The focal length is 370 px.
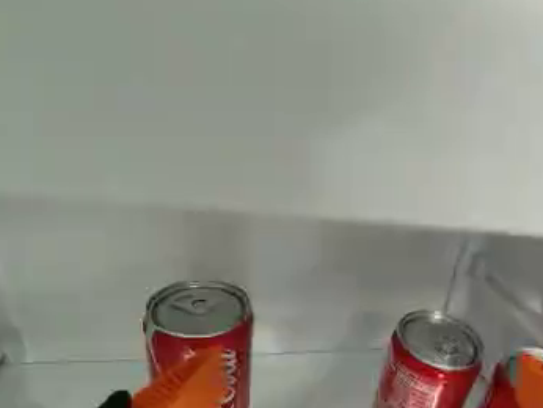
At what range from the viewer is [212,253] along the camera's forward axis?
310mm

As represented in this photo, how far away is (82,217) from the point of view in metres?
0.298

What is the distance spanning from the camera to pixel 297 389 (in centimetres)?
36.1

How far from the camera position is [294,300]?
32.8 centimetres

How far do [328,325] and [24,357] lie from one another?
0.239 m

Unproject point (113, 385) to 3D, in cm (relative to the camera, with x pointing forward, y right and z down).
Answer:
(34.3, -13.4, 15.7)

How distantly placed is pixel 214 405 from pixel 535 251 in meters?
0.248

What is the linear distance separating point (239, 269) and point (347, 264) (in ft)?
0.294

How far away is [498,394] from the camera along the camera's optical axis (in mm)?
172

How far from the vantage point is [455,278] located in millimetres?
329

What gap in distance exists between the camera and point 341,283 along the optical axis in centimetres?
32.5

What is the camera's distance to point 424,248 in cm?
31.7

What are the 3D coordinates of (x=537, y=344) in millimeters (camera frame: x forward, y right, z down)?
(233, 198, 103)

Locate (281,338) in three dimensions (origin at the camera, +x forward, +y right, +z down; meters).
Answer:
(0.340, 0.007, 0.123)

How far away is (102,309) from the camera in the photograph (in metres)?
0.322

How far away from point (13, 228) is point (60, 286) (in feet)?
0.159

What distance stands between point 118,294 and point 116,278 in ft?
0.046

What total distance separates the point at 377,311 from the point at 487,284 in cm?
10.7
